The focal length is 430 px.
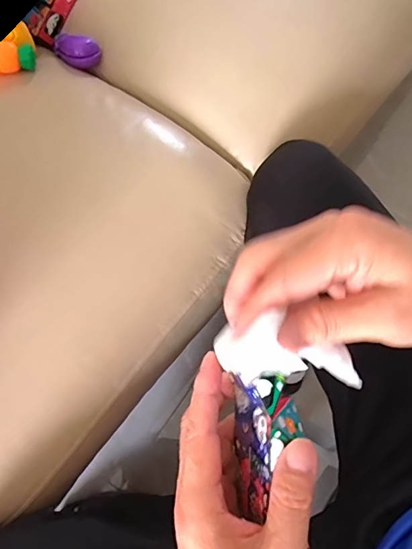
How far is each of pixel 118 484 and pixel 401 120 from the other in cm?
96.7

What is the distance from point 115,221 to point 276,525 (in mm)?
338

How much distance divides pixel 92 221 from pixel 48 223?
48 millimetres

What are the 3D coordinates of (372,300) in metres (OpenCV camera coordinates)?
(0.085, 0.013, 0.220)

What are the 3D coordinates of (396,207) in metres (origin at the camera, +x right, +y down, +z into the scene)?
(0.415, -0.147, 0.938)

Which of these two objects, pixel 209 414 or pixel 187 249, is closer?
pixel 209 414

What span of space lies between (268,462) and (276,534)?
0.036 meters

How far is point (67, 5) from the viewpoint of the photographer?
1.819 ft

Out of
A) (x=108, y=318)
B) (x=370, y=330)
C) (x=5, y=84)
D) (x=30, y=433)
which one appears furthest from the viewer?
(x=5, y=84)

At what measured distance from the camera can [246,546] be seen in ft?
0.761

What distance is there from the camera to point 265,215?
46.7cm

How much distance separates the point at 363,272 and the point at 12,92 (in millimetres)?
470

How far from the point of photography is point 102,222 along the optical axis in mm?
470

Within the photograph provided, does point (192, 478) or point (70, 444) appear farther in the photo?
point (70, 444)

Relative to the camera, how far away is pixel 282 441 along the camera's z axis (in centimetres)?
24.5

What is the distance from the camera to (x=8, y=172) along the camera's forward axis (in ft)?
1.599

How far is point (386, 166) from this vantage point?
950 millimetres

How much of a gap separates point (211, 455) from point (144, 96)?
0.434 m

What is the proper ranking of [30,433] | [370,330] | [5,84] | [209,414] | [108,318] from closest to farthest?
1. [370,330]
2. [209,414]
3. [30,433]
4. [108,318]
5. [5,84]

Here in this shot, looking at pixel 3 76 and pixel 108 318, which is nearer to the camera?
pixel 108 318

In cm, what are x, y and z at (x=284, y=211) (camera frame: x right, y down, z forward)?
(8.3, -6.6, 45.6)

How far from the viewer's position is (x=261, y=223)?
0.470 meters

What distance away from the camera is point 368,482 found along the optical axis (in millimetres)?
509
